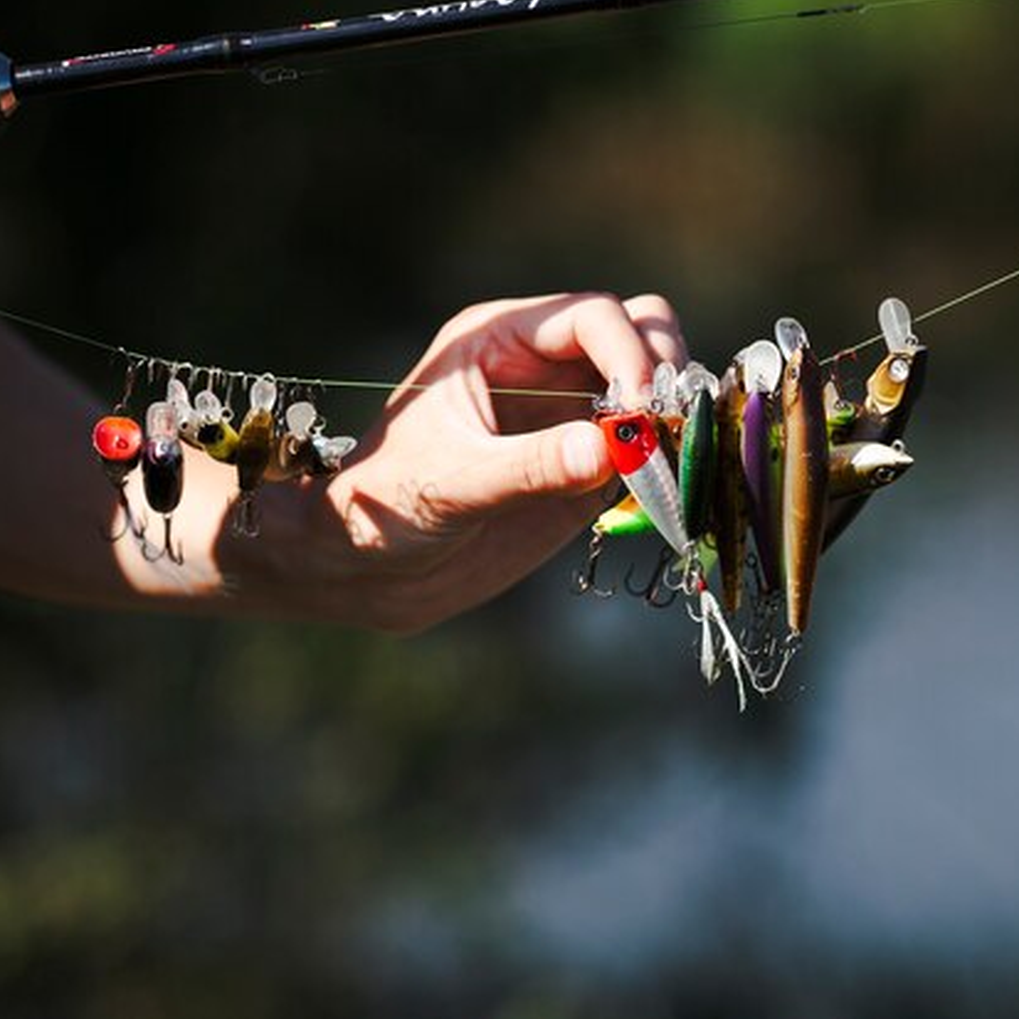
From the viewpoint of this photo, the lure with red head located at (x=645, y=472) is 108 centimetres away.
